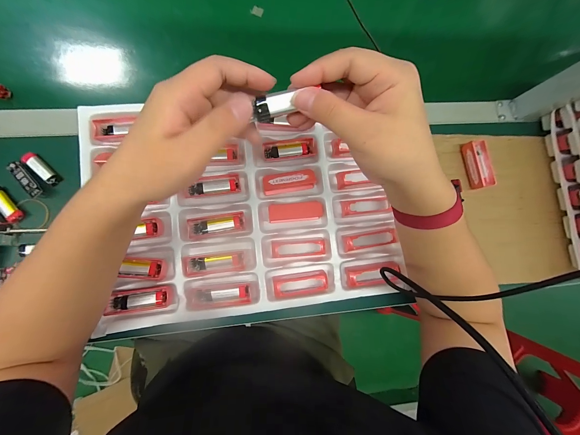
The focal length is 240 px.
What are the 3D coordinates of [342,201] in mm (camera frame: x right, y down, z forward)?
(83, -25, 388)

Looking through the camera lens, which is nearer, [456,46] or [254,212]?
[254,212]

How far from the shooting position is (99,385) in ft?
3.25

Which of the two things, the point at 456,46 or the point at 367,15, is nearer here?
the point at 367,15

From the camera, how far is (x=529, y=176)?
16.86 inches

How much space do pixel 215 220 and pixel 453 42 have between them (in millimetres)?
1677

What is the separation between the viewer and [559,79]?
385 millimetres

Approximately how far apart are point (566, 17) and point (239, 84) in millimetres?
1350

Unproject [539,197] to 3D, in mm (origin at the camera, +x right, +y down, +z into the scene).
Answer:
(434, -34, 426)

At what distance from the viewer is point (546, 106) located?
0.42 m

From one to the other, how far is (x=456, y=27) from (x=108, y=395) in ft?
7.71

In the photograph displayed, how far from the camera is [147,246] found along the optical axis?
0.34 metres

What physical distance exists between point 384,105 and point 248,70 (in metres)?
0.11

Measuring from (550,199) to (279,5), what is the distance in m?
0.88

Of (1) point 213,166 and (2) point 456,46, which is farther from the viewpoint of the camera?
(2) point 456,46

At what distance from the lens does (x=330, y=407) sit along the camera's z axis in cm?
27.2

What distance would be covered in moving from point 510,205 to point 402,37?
0.63 m

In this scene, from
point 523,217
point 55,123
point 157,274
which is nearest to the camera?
point 157,274

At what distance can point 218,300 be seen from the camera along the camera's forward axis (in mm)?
341

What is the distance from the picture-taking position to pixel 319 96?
0.18 meters

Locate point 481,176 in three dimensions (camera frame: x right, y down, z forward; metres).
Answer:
(0.312, -0.066, 0.399)

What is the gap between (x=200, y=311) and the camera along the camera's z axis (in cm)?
33.3

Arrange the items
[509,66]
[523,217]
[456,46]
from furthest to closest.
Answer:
1. [456,46]
2. [509,66]
3. [523,217]
